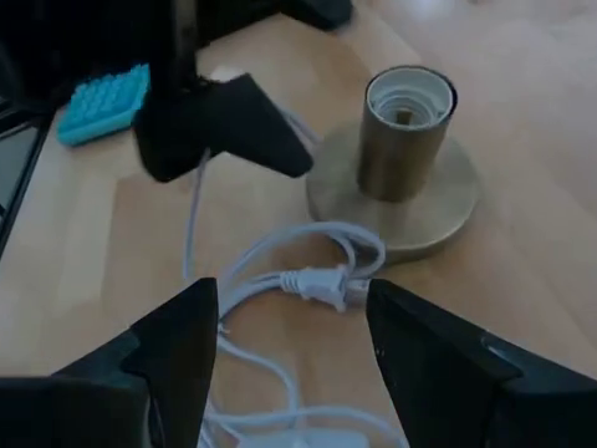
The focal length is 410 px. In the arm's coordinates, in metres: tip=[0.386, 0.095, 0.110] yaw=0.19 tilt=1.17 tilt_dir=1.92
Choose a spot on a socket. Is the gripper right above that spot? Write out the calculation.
Socket: pixel (397, 168)
Going straight down, the gripper lands at: (361, 432)
Gap right in the image ~ 0.046 m
Gap up in the image ~ 0.110 m
Image right, in the arm's axes = (cos(yaw), sin(yaw)) = (cos(0.19), sin(0.19)) = (0.982, 0.189)
Image up, in the arm's axes = (-sin(yaw), cos(yaw)) = (-0.189, 0.982)
Move = gap right * image right + gap up * image up = 0.046 * (0.982, 0.189) + 0.110 * (-0.189, 0.982) = (0.024, 0.117) m
Target = tip + move = (0.386, 0.095) + (0.024, 0.117) = (0.410, 0.212) m
Length of the move = sqrt(0.024**2 + 0.117**2) = 0.119 m
Lined up (within 0.02 m)? 0.119 >= 0.02, so no
